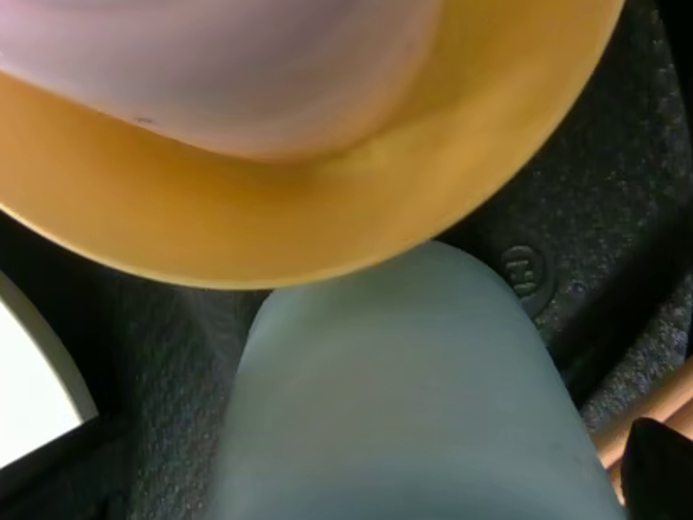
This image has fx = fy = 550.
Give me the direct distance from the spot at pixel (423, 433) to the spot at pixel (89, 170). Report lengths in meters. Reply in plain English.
Just about 0.071 meters.
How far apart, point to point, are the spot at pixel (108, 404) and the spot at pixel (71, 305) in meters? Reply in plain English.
They're about 0.028 meters apart.
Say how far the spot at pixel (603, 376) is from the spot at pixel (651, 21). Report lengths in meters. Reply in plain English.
About 0.089 meters, straight-line.
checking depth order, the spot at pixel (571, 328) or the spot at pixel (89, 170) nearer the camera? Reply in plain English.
The spot at pixel (89, 170), I think.
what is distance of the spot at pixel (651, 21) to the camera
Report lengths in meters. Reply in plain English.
Around 0.122 meters.
